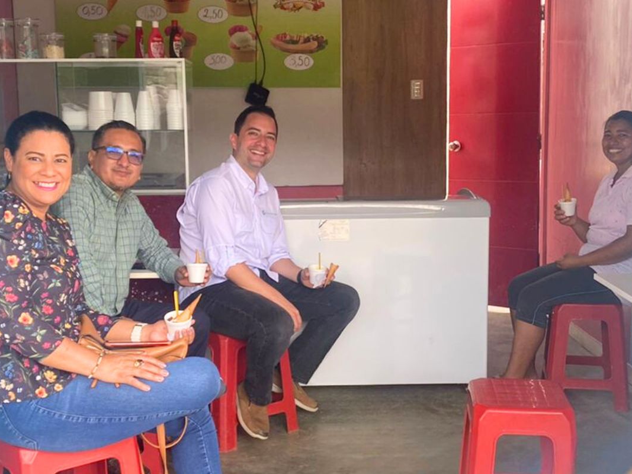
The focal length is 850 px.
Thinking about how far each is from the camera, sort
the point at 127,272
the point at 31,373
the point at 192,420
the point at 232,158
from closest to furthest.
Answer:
the point at 31,373 → the point at 192,420 → the point at 127,272 → the point at 232,158

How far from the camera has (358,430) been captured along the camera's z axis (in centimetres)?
339

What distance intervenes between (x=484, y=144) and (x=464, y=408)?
2361 millimetres

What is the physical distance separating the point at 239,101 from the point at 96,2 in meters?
1.07

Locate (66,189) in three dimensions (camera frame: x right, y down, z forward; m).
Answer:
(-0.65, -0.12, 2.21)

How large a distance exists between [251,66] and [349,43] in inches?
26.9

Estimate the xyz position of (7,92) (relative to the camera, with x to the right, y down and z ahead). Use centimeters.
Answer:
(-148, -70, 409)

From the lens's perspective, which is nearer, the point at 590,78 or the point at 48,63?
the point at 48,63

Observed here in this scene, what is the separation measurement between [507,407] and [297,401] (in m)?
1.46

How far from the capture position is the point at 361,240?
12.3 ft

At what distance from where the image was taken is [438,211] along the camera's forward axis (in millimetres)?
3713

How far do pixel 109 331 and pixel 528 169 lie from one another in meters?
3.59

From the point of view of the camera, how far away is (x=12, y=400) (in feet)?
6.46

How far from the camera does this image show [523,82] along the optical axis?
5307 millimetres

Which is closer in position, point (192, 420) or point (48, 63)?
point (192, 420)

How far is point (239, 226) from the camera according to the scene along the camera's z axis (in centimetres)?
337

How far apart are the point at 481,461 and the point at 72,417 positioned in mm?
1071

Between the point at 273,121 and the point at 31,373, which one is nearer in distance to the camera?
the point at 31,373

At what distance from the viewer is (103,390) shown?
2.05 meters

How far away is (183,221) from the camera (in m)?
3.41

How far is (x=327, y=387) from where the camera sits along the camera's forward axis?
392 cm

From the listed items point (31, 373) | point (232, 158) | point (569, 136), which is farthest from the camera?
point (569, 136)

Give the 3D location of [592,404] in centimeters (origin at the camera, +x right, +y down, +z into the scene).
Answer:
(120, 73, 371)
